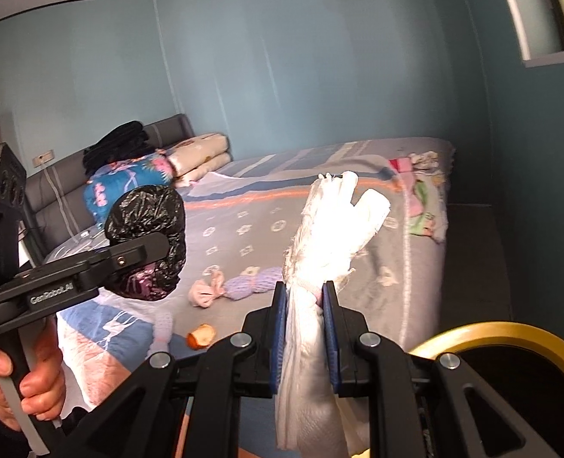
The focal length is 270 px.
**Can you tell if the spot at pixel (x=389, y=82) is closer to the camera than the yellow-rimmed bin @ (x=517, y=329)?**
No.

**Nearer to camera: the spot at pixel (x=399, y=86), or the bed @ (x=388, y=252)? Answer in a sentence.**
Pretty sure it's the bed @ (x=388, y=252).

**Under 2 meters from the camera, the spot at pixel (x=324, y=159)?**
Yes.

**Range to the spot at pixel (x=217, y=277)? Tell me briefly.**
0.56 meters or so.

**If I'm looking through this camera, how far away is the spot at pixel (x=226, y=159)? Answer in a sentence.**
The depth is 2.25 meters.

